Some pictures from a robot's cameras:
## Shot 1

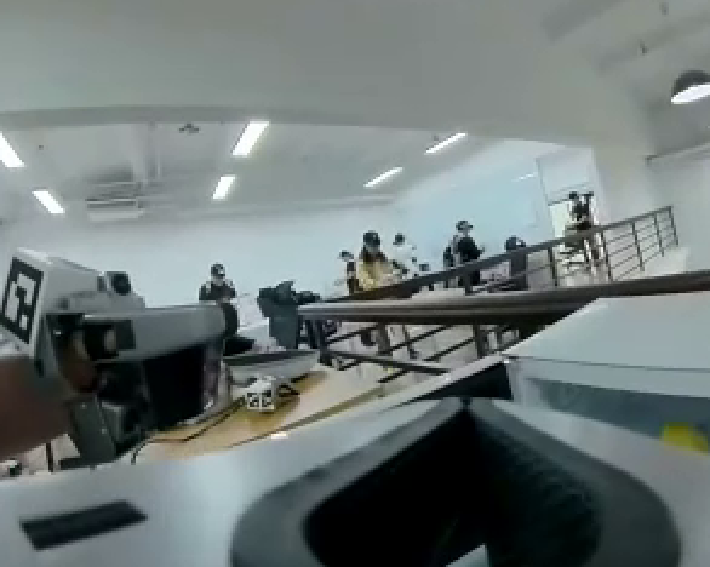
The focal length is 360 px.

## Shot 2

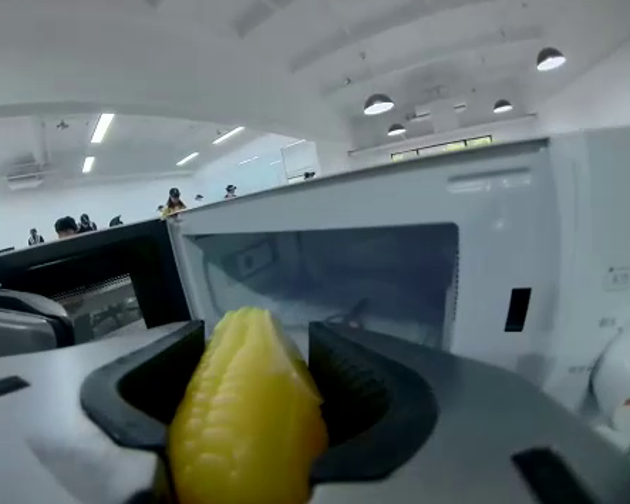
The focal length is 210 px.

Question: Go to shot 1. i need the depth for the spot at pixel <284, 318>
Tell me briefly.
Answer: Roughly 2.62m.

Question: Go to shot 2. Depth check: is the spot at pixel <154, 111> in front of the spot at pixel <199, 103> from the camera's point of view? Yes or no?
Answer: yes

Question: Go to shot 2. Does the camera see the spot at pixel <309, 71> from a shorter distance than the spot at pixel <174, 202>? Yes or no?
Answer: no

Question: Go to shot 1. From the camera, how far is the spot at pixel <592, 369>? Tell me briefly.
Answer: 0.31m from the camera.

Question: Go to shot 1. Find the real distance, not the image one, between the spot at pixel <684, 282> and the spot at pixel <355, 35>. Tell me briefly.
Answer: The distance is about 2.59m.

